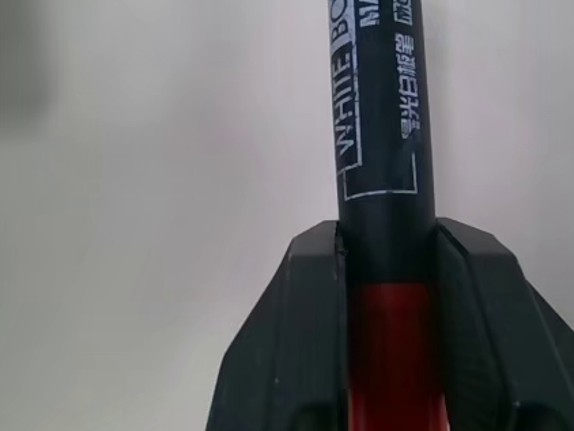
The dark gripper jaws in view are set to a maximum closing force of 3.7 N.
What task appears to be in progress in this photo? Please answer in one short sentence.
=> The gripper appears to be picking up or moving a whiteboard marker.
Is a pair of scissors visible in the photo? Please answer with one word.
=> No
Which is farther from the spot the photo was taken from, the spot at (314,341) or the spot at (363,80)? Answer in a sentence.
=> Comparing how far the spot at (314,341) and the spot at (363,80) are from the camera, the farther is the spot at (363,80).
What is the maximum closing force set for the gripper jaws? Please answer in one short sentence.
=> The maximum closing force set for the gripper jaws is 3.7 N.
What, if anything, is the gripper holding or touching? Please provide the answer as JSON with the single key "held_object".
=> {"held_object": "whiteboard marker"}
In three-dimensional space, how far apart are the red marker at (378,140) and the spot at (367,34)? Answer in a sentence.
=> The estimated distance from the spot at (367,34) to the red marker at (378,140) is 18 millimeters.
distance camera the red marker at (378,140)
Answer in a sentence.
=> The camera sees the red marker at (378,140) at a depth of 86 millimeters.
